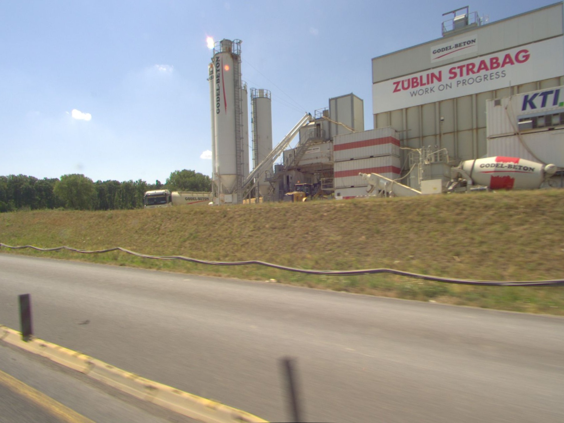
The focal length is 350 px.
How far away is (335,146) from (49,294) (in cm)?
3090

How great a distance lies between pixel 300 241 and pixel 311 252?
0.99 m

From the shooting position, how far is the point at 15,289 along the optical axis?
7.90m

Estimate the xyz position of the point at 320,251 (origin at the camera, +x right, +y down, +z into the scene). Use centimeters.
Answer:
(137, 137, 1228)

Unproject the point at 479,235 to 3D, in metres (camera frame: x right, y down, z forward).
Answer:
(5.99, 0.72, 10.26)

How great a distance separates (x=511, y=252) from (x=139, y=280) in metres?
10.1

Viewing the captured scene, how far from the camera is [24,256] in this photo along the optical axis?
612 inches

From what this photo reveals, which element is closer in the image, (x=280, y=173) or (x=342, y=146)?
(x=342, y=146)

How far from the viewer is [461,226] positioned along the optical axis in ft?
35.9

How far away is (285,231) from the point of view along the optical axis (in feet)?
46.7

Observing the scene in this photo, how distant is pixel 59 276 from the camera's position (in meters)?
9.72

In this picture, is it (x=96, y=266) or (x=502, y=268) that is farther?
(x=96, y=266)

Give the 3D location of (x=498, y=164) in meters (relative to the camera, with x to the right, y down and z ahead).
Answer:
(14.62, -3.07, 22.98)

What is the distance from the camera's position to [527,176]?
21966 millimetres

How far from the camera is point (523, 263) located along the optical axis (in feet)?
29.2

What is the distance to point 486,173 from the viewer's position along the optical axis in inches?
921

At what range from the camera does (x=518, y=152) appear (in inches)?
1006

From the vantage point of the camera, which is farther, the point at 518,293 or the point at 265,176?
the point at 265,176

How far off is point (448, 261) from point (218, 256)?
8566mm

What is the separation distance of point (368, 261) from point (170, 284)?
19.7 ft

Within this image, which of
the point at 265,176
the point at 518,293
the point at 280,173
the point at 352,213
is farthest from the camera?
the point at 265,176

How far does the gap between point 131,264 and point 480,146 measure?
30.2m

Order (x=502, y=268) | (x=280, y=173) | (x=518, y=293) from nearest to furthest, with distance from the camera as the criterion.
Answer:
(x=518, y=293) → (x=502, y=268) → (x=280, y=173)
